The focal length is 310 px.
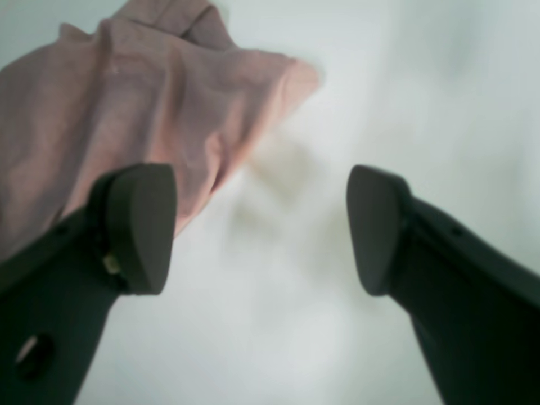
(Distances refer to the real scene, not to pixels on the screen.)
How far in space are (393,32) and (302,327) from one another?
0.179 metres

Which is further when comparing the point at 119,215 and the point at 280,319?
the point at 280,319

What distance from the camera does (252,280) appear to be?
0.541ft

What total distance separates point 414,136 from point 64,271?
16.6 centimetres

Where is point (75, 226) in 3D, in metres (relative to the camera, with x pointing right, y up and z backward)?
(-0.046, -0.006, -0.071)

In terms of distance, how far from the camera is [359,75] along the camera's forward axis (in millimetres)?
188

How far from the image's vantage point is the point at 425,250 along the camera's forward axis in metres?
0.070

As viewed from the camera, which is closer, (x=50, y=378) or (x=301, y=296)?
(x=50, y=378)

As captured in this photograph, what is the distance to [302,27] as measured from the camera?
0.210 metres

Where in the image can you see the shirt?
[95, 129]

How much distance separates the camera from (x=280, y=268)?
164mm

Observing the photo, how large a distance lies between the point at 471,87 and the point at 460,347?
15.3 centimetres

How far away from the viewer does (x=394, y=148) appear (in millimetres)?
167

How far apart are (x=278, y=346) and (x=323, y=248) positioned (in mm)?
53

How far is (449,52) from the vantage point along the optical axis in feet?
0.577

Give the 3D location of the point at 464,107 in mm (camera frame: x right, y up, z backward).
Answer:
(102, 50, -165)

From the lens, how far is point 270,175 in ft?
0.599

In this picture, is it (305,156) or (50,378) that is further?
(305,156)
